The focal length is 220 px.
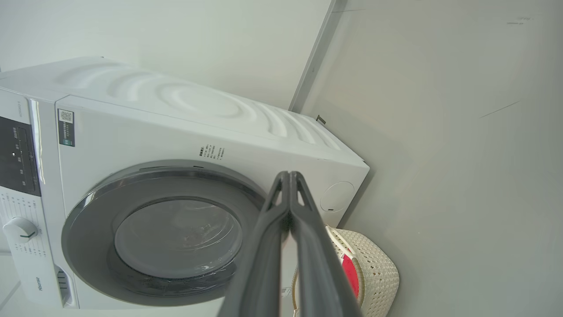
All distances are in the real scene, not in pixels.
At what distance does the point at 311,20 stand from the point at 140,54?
615 millimetres

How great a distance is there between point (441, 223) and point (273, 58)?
743mm

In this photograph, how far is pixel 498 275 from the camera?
328 millimetres

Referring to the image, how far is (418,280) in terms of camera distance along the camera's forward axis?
1.453ft

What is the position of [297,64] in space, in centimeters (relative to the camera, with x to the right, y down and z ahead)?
(7.1, -37.1, 87.6)

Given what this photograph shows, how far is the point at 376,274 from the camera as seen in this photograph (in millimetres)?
393

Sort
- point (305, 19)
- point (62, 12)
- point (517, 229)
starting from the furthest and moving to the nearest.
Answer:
point (305, 19) → point (62, 12) → point (517, 229)

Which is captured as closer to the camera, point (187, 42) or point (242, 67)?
point (187, 42)

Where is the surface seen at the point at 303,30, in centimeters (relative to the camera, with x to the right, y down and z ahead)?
(8.8, -48.2, 82.5)

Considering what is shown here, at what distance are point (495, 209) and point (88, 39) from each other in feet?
3.557

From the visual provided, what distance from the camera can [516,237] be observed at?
12.55 inches

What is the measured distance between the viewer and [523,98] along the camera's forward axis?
0.347 m

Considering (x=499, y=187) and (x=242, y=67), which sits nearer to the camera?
(x=499, y=187)

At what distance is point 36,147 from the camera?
1.023 feet

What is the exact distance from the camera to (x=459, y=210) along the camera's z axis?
1.299 ft

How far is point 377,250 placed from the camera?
44.4 cm

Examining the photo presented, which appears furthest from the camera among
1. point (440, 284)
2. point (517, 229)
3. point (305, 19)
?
point (305, 19)

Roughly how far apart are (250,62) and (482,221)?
2.655ft

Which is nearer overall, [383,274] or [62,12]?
[383,274]

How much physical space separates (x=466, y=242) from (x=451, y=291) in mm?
95

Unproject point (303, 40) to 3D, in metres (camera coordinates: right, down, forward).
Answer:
(0.091, -0.451, 0.841)

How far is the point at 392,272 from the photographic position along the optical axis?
16.52 inches

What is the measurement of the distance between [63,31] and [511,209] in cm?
115.3
